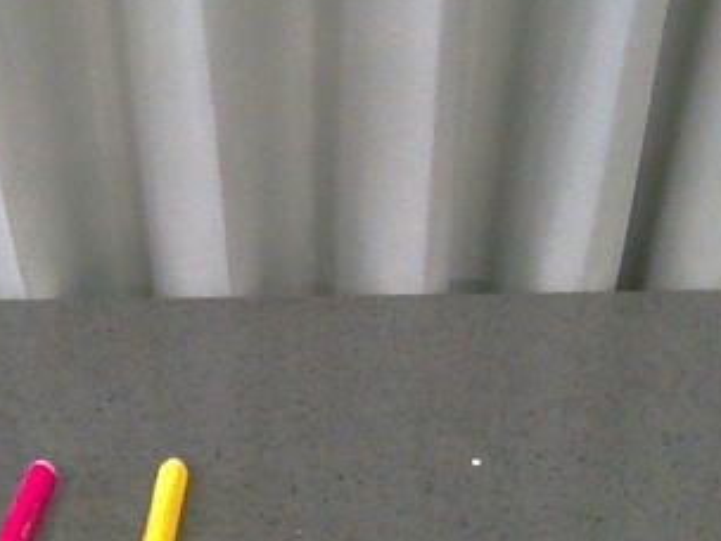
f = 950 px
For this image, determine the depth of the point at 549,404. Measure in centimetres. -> Around 57.2 centimetres.
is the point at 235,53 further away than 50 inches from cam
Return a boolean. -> False
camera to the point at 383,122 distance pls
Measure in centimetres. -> Close to 62.1 centimetres.
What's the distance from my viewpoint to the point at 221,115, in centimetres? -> Around 59.4 centimetres.
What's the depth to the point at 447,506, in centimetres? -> 49.5 centimetres from the camera.
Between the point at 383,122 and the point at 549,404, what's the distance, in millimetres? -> Approximately 207 millimetres.
